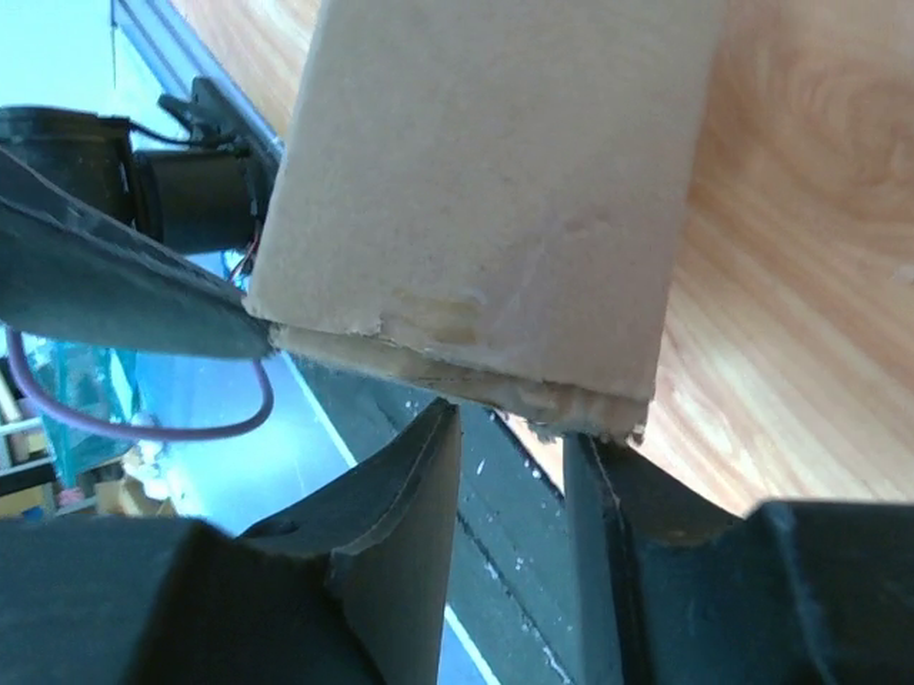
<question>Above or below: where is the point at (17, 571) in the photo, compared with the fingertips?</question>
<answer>below</answer>
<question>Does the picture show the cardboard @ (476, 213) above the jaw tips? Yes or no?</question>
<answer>yes</answer>
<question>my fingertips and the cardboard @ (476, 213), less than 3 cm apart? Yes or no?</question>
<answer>no</answer>
